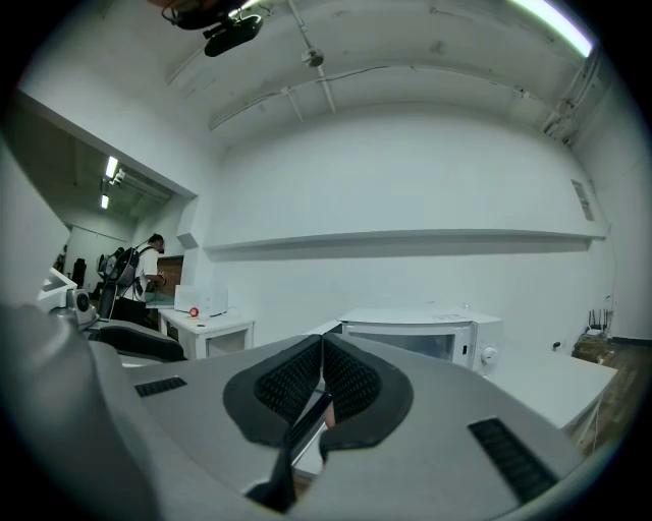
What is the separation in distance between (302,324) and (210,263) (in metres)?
1.378

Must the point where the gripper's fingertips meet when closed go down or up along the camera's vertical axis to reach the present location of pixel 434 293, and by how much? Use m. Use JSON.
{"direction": "down", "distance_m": 0.206}

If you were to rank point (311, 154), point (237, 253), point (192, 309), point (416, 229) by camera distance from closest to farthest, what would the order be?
1. point (416, 229)
2. point (192, 309)
3. point (311, 154)
4. point (237, 253)

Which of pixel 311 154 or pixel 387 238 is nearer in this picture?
pixel 387 238

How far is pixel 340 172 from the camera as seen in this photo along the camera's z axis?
118.6cm

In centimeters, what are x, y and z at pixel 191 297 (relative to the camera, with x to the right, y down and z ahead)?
(-123.5, 37.2, 113.0)

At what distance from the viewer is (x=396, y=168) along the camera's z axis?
105.4 centimetres

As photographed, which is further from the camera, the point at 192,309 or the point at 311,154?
the point at 311,154

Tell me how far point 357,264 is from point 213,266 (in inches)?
65.76

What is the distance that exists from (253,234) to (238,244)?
0.743 ft

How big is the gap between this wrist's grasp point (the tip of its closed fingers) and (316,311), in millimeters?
1135

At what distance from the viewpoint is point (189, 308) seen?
1.099 meters

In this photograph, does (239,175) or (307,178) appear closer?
(307,178)

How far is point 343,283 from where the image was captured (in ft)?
3.792

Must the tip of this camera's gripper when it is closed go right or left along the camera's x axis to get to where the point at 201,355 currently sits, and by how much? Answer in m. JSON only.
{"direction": "left", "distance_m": 0.847}

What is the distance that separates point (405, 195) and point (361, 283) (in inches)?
28.50

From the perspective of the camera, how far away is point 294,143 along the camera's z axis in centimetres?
143.2

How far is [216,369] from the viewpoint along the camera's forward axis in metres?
0.046

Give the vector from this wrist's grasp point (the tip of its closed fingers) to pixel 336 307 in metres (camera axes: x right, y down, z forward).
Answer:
(0.095, 0.332, 1.030)

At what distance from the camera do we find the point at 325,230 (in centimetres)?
111.5

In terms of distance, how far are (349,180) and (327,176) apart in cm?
20.2

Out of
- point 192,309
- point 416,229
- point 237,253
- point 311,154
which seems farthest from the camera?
point 237,253

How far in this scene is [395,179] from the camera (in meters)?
1.040

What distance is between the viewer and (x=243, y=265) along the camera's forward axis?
1.478m

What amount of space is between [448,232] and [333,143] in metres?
1.265

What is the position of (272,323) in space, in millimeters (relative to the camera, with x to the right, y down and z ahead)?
(-466, 585, 1267)

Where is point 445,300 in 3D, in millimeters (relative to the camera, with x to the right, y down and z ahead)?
(864, 311, 916)
